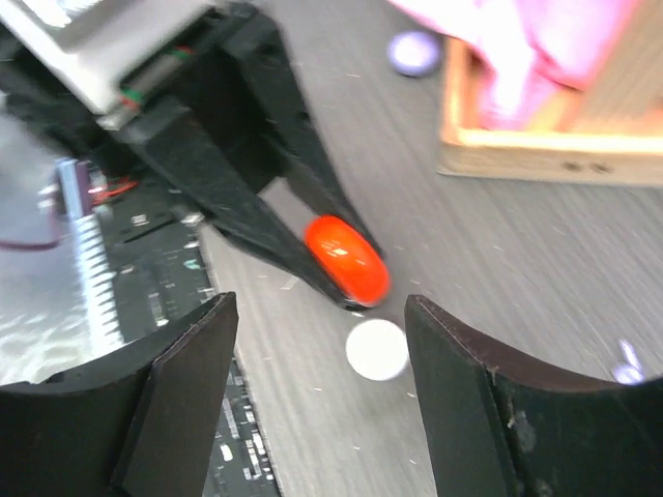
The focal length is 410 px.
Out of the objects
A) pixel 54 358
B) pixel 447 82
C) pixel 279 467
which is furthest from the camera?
pixel 54 358

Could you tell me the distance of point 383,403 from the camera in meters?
0.332

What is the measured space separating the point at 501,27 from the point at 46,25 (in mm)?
355

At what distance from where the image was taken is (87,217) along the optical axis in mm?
444

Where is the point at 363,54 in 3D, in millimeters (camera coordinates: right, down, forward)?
(41, -219, 445)

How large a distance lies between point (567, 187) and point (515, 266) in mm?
88

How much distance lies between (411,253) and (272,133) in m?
0.220

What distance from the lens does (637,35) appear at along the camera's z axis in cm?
23.0

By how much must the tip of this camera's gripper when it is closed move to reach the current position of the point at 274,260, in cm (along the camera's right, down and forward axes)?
(-2.5, -1.4, 6.5)

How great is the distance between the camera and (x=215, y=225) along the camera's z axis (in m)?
0.204

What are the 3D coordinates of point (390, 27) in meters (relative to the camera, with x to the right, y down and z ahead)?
(0.071, -0.251, 0.449)

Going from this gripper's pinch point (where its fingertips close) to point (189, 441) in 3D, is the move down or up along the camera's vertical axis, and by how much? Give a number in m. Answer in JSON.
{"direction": "down", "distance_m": 0.029}

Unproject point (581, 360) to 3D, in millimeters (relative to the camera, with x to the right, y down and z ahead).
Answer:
(199, 84, 314)

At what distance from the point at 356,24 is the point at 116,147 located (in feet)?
0.963

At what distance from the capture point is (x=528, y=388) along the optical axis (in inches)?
2.37

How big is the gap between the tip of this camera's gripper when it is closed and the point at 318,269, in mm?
42

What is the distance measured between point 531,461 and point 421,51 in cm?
42.3

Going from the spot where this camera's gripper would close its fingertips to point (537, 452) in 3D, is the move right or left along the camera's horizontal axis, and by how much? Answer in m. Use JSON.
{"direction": "right", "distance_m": 0.033}

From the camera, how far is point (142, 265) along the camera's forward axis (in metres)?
0.411

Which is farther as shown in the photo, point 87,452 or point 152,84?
point 152,84

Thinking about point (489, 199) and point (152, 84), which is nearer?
point (152, 84)

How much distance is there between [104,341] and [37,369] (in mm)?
74

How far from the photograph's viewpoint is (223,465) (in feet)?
1.111

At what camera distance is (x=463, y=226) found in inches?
14.36

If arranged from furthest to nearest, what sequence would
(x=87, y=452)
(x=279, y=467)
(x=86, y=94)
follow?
(x=279, y=467), (x=86, y=94), (x=87, y=452)

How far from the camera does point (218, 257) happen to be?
401 mm

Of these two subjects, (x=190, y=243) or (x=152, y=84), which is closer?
(x=152, y=84)
